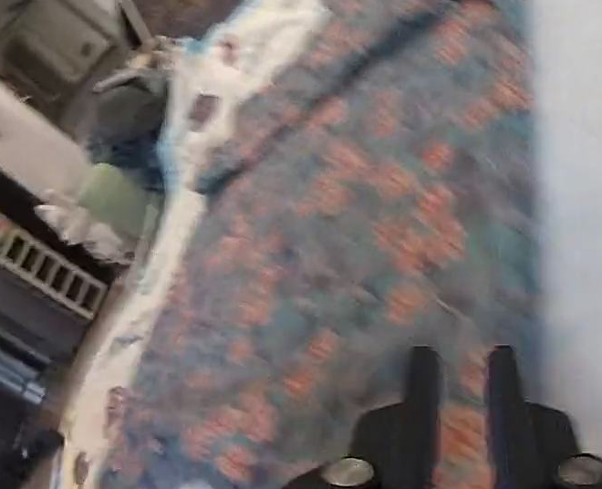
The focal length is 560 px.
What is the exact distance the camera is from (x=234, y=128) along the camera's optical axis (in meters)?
0.652

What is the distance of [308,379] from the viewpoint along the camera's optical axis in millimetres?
262

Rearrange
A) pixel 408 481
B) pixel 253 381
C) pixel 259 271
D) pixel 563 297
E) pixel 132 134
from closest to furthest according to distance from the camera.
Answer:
pixel 408 481 < pixel 563 297 < pixel 253 381 < pixel 259 271 < pixel 132 134

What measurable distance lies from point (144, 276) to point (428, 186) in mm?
1131

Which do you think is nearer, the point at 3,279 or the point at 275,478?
the point at 275,478

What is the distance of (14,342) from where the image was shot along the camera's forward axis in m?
4.578

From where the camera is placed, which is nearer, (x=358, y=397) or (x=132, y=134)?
(x=358, y=397)

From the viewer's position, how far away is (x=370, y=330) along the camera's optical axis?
0.784 ft

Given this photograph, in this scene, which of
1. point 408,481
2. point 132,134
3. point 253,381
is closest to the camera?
point 408,481

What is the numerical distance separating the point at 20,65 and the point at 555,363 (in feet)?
14.227

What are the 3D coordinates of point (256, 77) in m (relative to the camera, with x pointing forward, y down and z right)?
(1.190, -0.358, -0.108)

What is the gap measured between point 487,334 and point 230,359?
0.665 feet

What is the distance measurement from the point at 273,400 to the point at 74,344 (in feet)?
15.504

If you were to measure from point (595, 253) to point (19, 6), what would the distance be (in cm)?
438.9

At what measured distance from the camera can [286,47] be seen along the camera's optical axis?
1.114m

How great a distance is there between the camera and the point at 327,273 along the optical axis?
0.968ft

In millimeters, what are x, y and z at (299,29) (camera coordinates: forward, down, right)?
(1088, -431, -19)

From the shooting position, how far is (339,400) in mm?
234

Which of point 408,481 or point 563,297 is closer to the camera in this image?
point 408,481

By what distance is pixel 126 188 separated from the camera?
4.945 ft

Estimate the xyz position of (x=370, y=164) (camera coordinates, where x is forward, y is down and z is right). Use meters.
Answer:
(0.322, -0.046, 0.040)

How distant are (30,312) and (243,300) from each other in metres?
4.635

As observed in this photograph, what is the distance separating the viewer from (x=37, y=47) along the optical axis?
3790mm
